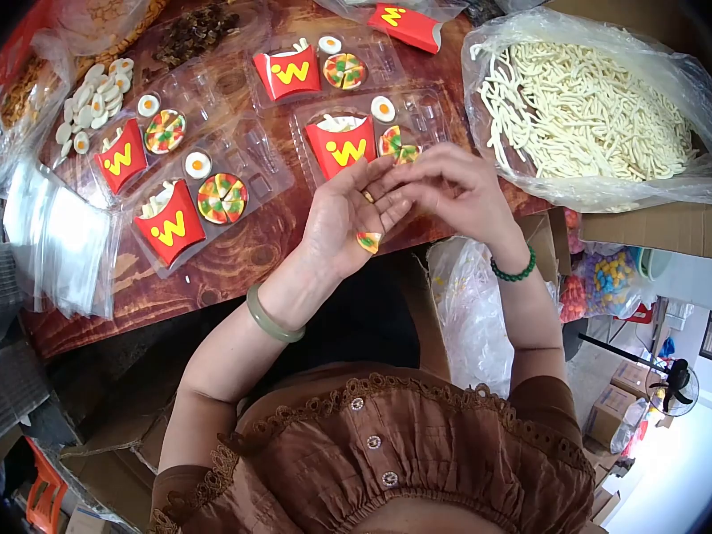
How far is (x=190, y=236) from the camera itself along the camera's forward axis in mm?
259

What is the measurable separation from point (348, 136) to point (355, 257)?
0.140m

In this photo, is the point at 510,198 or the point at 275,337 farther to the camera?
the point at 510,198

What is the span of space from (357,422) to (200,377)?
0.558 ft

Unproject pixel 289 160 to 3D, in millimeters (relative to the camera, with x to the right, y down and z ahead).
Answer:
(-79, -126, 299)

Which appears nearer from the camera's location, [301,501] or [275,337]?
[301,501]

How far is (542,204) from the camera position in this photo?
0.413 meters

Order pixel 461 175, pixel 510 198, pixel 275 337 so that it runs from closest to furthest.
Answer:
1. pixel 461 175
2. pixel 275 337
3. pixel 510 198

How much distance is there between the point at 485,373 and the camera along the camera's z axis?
596 mm

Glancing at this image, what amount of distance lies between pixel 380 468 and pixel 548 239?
2.635 ft

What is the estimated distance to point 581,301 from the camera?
107.6 centimetres

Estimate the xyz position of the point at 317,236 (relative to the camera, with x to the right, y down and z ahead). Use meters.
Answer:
(-0.034, -0.027, 0.236)

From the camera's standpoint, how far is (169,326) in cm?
86.9

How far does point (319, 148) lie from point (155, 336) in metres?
1.052

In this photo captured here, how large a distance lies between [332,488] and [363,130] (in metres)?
0.342

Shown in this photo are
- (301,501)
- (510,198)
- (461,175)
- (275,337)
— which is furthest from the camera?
(510,198)

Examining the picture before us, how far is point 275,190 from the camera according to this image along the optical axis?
0.978 ft

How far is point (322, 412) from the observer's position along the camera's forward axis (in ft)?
0.673

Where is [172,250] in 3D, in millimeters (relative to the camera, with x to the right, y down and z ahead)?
(-206, -19, 255)

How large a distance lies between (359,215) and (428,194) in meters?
0.075

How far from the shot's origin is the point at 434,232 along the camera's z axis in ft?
1.183

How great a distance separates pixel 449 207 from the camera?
23.8 centimetres
